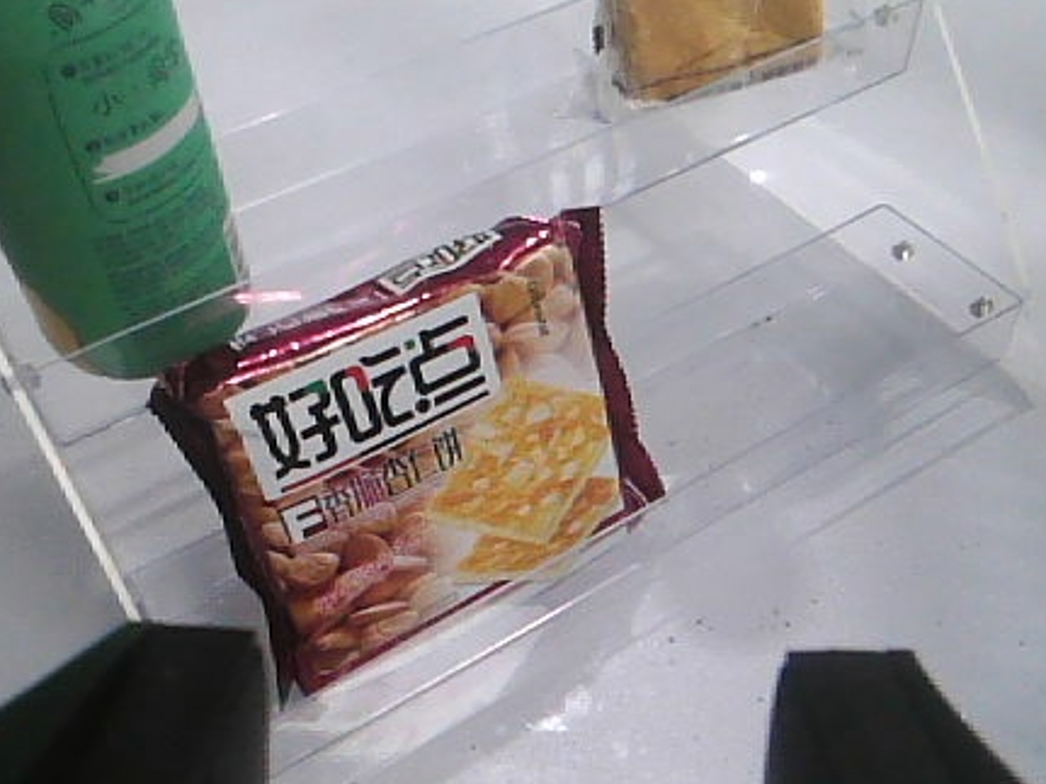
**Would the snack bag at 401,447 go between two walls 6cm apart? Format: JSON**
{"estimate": false}

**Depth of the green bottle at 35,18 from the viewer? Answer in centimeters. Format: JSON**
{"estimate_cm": 28.2}

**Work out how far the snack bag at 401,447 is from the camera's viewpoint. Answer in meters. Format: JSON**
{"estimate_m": 0.358}

